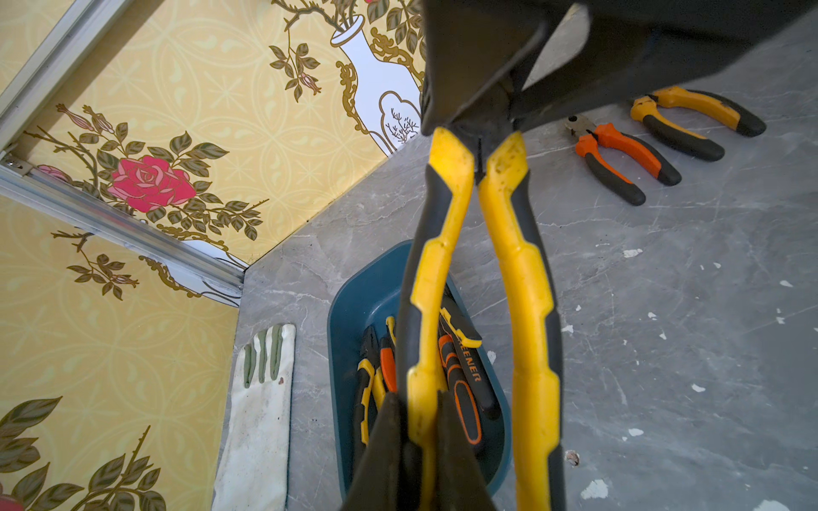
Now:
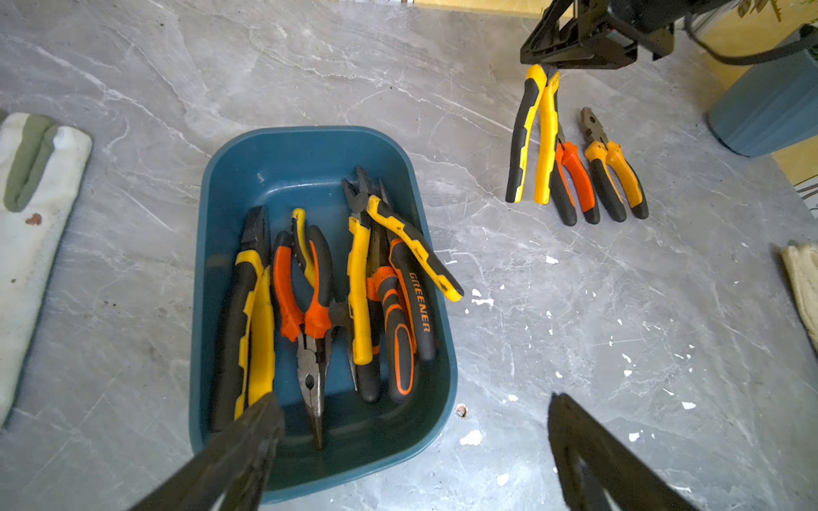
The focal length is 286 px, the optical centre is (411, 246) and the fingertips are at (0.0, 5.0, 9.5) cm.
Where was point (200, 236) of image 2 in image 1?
[330, 361]
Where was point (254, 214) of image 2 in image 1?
[365, 333]
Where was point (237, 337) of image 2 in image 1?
[359, 422]
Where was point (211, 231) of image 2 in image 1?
[339, 356]
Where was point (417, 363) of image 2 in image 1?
[481, 411]
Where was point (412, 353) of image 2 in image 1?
[473, 404]
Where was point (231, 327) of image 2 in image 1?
[355, 416]
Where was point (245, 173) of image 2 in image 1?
[352, 309]
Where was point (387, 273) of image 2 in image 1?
[444, 340]
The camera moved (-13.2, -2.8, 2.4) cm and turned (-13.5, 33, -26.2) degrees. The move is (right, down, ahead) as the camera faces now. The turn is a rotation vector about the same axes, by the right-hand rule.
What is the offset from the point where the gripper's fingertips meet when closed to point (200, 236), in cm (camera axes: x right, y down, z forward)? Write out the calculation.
Same point in image 1: (330, 361)
Lens distortion: small
Corrected for the turn = (330, 361) rotated by (13.5, -33, 26.2) degrees = (49, 211)
Shift in x = 49 - 200 = -151 px
Pixels from centre = 49 - 411 = -362 px
Depth = (focal length * move right - pixels from centre * move ahead) / shift = (286 * (-13.2) - (-362) * 2.4) / (-151) = (-3775.2 - (-868.8)) / (-151) = -2906.4 / (-151) = 19.2 cm
Right of the camera = (x - centre x) * depth / focal length = (200 - 411) * 19.2 / 286 = -14.2 cm
Down from the camera = (y - centre y) * depth / focal length = (236 - 246) * 19.2 / 286 = -0.7 cm
From the fingertips = (right, down, depth) - fingertips = (-14.2, -0.7, 19.2) - (0.0, 5.0, 9.5) = (-14.2, -5.7, 9.7) cm
Would closing now pinch that exact spot? no
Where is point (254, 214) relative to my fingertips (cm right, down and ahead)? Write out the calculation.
Same point in image 1: (365, 333)
Lens distortion: small
Corrected for the turn = (365, 333) rotated by (13.5, -33, 26.2) degrees = (131, 197)
Shift in x = 131 - 254 = -123 px
Pixels from centre = 131 - 411 = -280 px
Depth = (focal length * move right - pixels from centre * move ahead) / shift = (286 * (-13.2) - (-280) * 2.4) / (-123) = (-3775.2 - (-672)) / (-123) = -3103.2 / (-123) = 25.2 cm
Right of the camera = (x - centre x) * depth / focal length = (254 - 411) * 25.2 / 286 = -13.8 cm
Down from the camera = (y - centre y) * depth / focal length = (214 - 246) * 25.2 / 286 = -2.8 cm
From the fingertips = (right, down, depth) - fingertips = (-13.8, -2.8, 25.2) - (0.0, 5.0, 9.5) = (-13.8, -7.8, 15.7) cm
Would closing now pinch that exact spot? no
